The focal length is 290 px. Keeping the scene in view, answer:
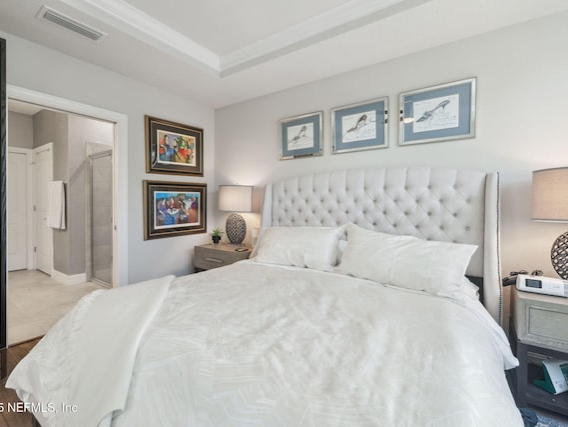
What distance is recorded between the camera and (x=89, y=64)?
2.67m

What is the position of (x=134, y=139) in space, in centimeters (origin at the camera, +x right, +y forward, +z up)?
(-158, 304, 78)

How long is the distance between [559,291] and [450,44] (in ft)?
6.27

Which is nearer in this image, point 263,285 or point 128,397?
point 128,397

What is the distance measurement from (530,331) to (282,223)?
214 centimetres

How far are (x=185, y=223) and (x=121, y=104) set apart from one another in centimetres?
144

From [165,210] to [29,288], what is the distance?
255 centimetres

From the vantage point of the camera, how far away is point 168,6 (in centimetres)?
213

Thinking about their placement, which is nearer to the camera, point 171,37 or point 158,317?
point 158,317

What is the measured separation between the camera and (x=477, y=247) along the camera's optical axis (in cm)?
197

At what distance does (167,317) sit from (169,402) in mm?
435

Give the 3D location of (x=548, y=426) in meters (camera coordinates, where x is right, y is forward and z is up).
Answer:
(1.41, 1.50, -1.13)

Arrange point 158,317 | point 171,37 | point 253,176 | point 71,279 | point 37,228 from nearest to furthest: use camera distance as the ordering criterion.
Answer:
point 158,317
point 171,37
point 253,176
point 71,279
point 37,228

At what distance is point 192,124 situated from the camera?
362cm

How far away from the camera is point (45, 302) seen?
3.49 m

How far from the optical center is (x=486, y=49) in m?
2.12

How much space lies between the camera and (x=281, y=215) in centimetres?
311

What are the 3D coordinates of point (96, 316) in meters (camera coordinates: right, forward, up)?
(-0.85, 1.30, -0.46)

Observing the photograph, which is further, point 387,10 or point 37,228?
point 37,228

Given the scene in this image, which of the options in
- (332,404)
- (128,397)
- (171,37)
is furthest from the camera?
(171,37)

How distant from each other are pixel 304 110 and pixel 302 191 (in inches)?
35.0

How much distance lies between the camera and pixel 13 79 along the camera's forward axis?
2.23 metres

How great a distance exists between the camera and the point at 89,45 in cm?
236
